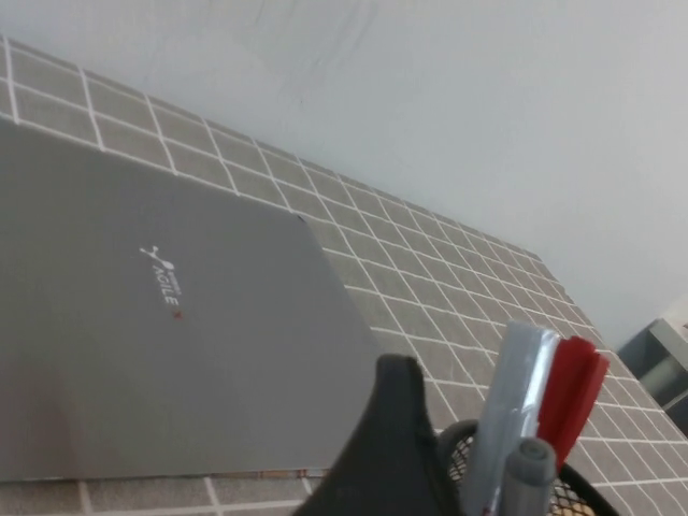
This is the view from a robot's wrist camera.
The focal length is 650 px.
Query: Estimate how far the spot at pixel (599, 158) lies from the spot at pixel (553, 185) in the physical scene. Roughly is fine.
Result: 0.06 m
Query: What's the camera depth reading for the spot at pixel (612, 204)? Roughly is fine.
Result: 0.82 m
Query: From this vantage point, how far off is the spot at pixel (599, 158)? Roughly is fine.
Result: 0.74 m
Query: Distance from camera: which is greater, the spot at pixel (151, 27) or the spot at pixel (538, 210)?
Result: the spot at pixel (538, 210)
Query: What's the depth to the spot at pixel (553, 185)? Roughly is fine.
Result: 0.75 m
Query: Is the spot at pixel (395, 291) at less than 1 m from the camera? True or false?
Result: true
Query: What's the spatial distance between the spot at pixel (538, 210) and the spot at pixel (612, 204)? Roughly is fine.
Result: 0.12 m
